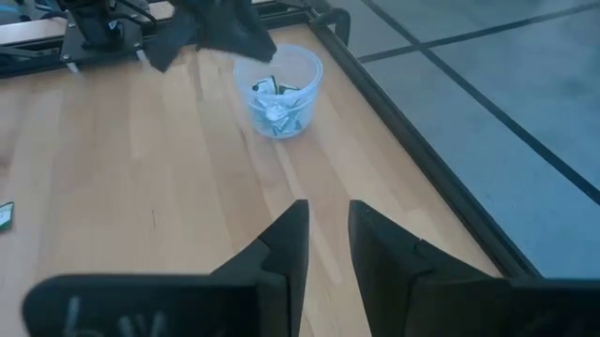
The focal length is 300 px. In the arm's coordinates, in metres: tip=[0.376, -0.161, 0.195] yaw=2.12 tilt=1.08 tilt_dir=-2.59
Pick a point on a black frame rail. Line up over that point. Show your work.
Black frame rail: pixel (459, 200)
Spot straight below the gripper: below the picture
Offset right in the picture ≈ 0.167 m
Offset up in the picture ≈ 0.136 m
Picture right, in the arm's axes = (cos(yaw), sin(yaw)) = (cos(2.12), sin(2.12)) = (-0.522, 0.853)
Picture up, in the arm's axes = (-sin(yaw), cos(yaw)) = (-0.853, -0.522)
Move = offset right × picture right + offset up × picture up = 0.167 × (-0.522, 0.853) + 0.136 × (-0.853, -0.522) = (-0.203, 0.071) m
Target = tip + move = (0.376, -0.161) + (-0.203, 0.071) = (0.173, -0.090) m
Length of the move = √((-0.203)² + 0.071²) = 0.215 m
Already lined up (within 0.02 m)? 0.215 ≥ 0.02, so no
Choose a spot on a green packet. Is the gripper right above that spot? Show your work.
Green packet: pixel (7, 207)
Spot straight below the gripper: below the picture
Offset right in the picture ≈ -0.341 m
Offset up in the picture ≈ 0.130 m
Picture right, in the arm's axes = (cos(yaw), sin(yaw)) = (cos(2.12), sin(2.12)) = (-0.522, 0.853)
Picture up, in the arm's axes = (-sin(yaw), cos(yaw)) = (-0.853, -0.522)
Move = offset right × picture right + offset up × picture up = -0.341 × (-0.522, 0.853) + 0.130 × (-0.853, -0.522) = (0.067, -0.359) m
Target = tip + move = (0.376, -0.161) + (0.067, -0.359) = (0.443, -0.520) m
Length of the move = √(0.067² + (-0.359)²) = 0.365 m
Lined up (within 0.02 m)? 0.365 ≥ 0.02, so no
